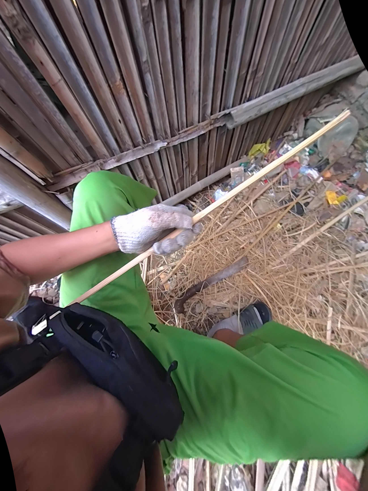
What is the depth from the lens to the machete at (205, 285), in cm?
75.5
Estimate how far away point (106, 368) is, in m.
0.22
